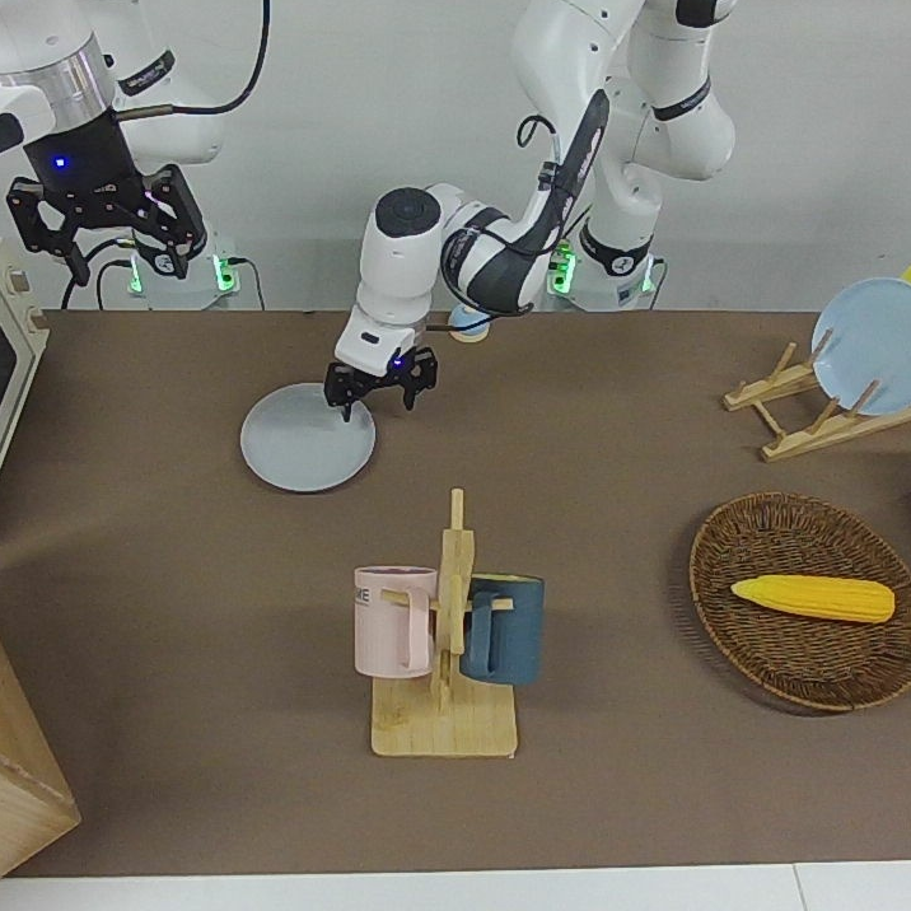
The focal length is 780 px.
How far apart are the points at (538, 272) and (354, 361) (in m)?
0.233
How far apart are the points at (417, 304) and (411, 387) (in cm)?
18.0
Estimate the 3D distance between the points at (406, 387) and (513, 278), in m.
0.251
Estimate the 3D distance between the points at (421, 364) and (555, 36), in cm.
41.4
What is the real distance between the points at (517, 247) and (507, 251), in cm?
1.2
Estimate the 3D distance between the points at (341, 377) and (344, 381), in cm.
1.3
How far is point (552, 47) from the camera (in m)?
0.813
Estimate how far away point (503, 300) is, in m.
0.874
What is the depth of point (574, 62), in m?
0.812
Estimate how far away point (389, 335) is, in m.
0.909
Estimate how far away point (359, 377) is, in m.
1.012
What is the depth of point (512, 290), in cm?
86.5
